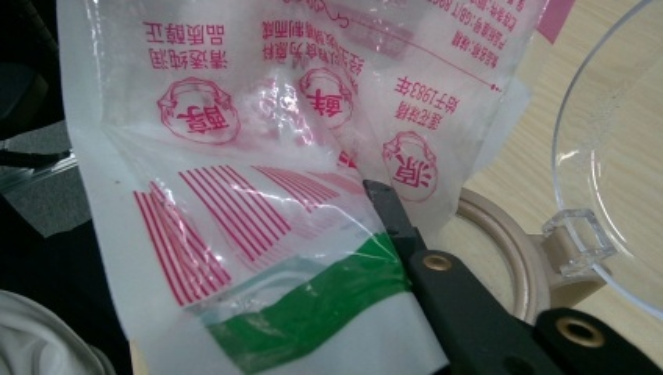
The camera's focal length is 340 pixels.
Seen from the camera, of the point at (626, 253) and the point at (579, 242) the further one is the point at (626, 253).
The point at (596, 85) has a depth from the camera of 10.4 centimeters.
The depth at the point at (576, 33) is 33.0 centimeters.
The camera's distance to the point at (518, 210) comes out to 23.1 centimeters.
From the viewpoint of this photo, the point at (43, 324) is 26.6 centimeters away.
